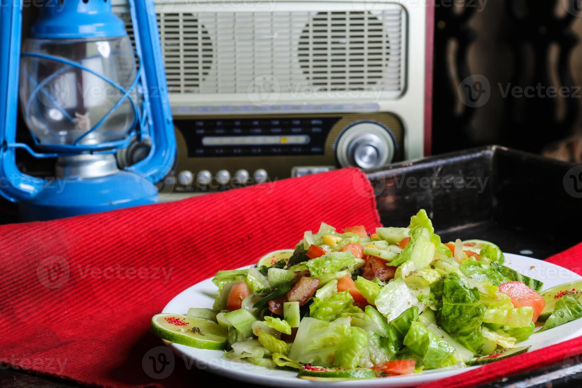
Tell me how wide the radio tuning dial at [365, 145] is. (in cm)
~4.3 centimetres.
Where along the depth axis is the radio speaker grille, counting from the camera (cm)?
~90.1 centimetres.
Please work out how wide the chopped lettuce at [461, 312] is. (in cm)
~2.6 centimetres.
